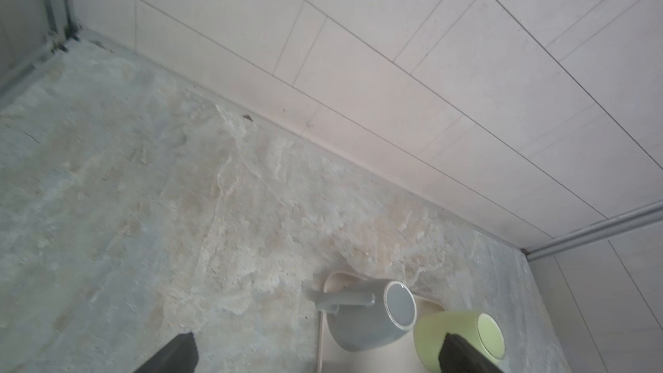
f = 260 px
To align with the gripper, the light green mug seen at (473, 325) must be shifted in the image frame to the left.
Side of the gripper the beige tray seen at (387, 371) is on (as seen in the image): right
